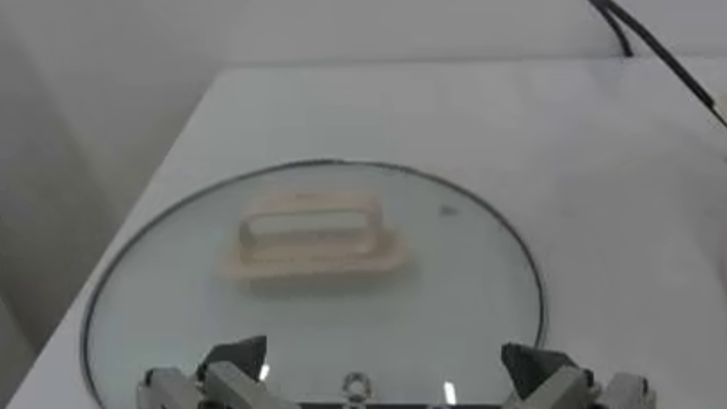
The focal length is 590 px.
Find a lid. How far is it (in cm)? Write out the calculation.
Pixel: (349, 258)
Edge pixels: (85, 315), (536, 268)
Size in pixels = sqrt((536 - 85)^2 + (315 - 268)^2) = 453 px
Actual size: about 28.0 cm
Distance = focal length * actual size / size in pixels = 590 * 28.0 / 453 = 36.5 cm
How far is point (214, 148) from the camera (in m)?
0.516
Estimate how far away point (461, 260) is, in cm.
37.5
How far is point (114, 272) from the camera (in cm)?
38.3
